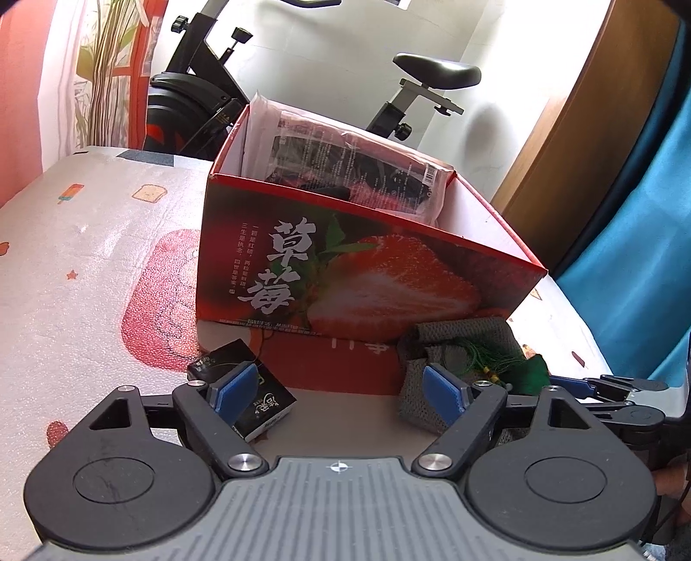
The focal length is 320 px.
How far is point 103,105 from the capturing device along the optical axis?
39.9cm

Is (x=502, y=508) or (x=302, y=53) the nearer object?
(x=502, y=508)

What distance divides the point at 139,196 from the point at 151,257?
0.12 m

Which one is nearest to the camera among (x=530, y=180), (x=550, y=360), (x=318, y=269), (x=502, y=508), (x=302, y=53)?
(x=502, y=508)

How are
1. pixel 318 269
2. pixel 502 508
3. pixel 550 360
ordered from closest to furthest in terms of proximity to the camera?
pixel 502 508 → pixel 318 269 → pixel 550 360

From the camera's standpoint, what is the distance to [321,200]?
0.19 meters

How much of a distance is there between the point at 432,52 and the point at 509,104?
1.413 ft

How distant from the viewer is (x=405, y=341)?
0.984 feet

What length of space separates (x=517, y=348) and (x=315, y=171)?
0.30 meters

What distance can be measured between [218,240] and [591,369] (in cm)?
58.9

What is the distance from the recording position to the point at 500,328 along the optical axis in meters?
0.30

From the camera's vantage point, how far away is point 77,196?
0.29 metres

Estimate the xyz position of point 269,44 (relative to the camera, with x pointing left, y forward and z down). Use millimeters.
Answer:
(236, 832, -824)

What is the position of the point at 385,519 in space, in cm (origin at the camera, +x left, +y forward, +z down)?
(-0.7, 4.2, 3.7)

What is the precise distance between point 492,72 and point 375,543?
110.7 centimetres

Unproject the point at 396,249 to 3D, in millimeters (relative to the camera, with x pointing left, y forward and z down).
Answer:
(-40, 226, -29)

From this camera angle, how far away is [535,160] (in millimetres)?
589

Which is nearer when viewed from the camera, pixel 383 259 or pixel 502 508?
pixel 502 508

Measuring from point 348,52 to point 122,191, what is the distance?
36.70 inches

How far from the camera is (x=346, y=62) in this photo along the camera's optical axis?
0.91 metres

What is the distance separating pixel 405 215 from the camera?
40.5cm

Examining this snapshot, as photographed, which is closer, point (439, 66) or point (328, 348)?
point (328, 348)

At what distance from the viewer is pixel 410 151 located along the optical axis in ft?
1.27
